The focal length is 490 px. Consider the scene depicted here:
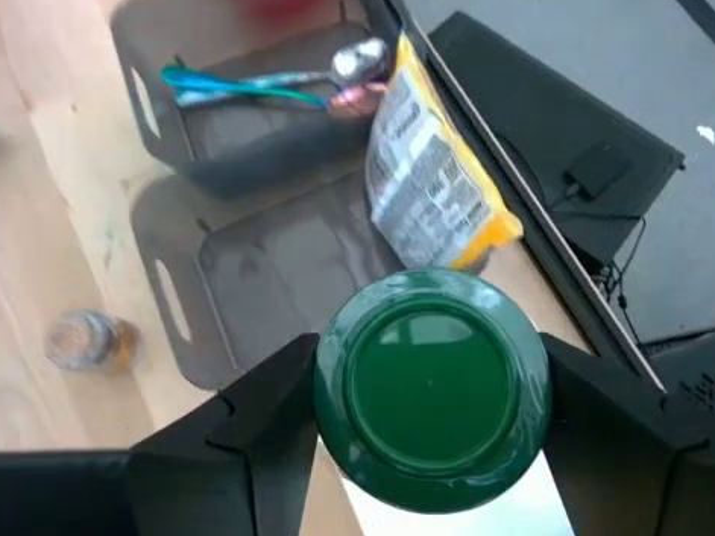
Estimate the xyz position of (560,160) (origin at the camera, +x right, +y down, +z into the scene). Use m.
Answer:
(0.322, -0.170, 0.762)

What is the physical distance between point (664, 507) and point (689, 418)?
0.013m

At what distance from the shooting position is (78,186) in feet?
1.318

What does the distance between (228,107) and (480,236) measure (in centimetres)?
26.0

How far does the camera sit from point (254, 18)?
0.402 metres

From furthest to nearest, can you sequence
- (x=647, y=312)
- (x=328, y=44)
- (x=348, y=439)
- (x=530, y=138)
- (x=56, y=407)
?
1. (x=647, y=312)
2. (x=530, y=138)
3. (x=328, y=44)
4. (x=56, y=407)
5. (x=348, y=439)

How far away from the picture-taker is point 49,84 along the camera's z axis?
16.82 inches

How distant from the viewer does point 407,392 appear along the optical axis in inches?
3.42

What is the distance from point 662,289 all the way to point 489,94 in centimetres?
74.5

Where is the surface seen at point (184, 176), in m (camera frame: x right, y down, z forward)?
(-0.111, -0.058, 0.318)

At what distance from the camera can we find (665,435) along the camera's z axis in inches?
2.37

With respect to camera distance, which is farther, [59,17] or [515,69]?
[515,69]

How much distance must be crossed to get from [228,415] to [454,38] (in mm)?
878

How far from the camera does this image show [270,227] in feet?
1.258

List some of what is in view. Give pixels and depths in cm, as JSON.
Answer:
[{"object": "green-lidded jar", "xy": [430, 378], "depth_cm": 8.7}]

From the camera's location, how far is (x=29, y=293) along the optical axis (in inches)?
15.02

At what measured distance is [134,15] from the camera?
1.146 ft

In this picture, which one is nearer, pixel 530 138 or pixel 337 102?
pixel 337 102
